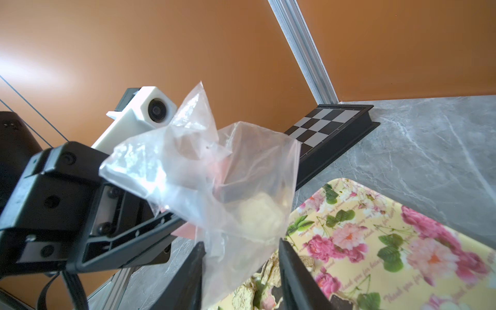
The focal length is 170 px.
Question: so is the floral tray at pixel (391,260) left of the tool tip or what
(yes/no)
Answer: No

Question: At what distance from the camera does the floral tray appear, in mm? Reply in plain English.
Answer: The estimated depth of the floral tray from the camera is 161mm.

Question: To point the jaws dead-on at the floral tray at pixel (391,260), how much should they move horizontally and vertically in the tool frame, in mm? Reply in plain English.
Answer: The sideways and vertical offset from the gripper's axis to the floral tray at pixel (391,260) is 138mm to the right and 68mm down.

